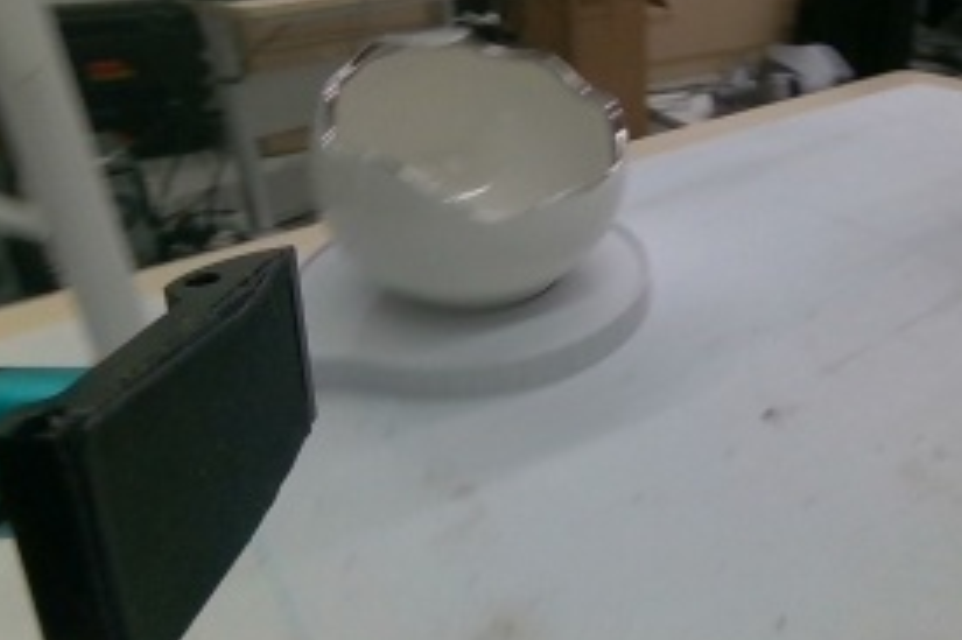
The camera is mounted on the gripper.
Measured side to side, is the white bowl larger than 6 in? no
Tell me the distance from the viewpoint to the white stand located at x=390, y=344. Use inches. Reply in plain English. The image puts the white stand located at x=390, y=344 at a depth of 12.1 in.
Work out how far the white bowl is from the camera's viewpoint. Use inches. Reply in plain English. The white bowl sits 14.6 in from the camera.
